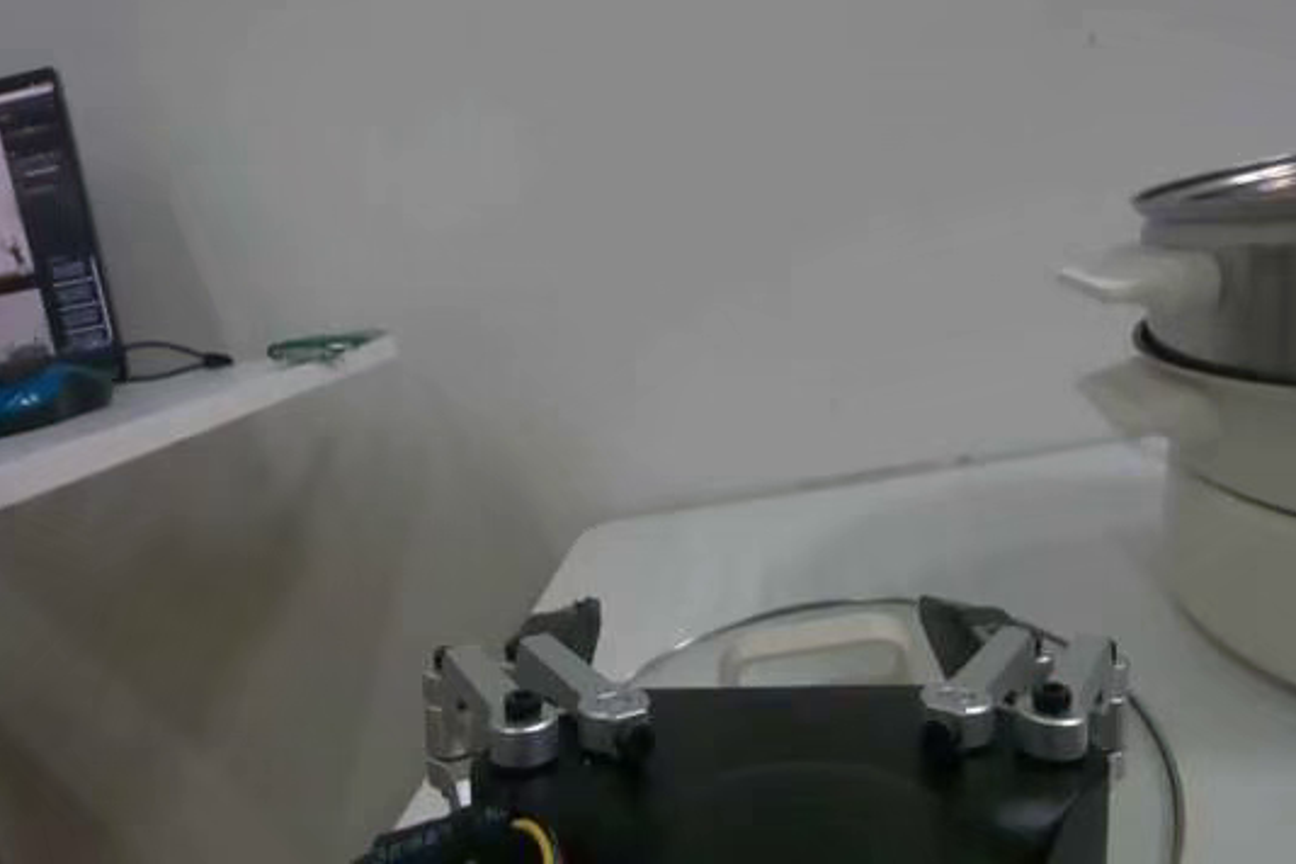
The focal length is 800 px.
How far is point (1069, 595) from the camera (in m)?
0.47
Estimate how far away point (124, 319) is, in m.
0.73
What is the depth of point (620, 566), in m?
0.63
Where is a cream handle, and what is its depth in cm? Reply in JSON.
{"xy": [1158, 280], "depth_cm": 33.8}
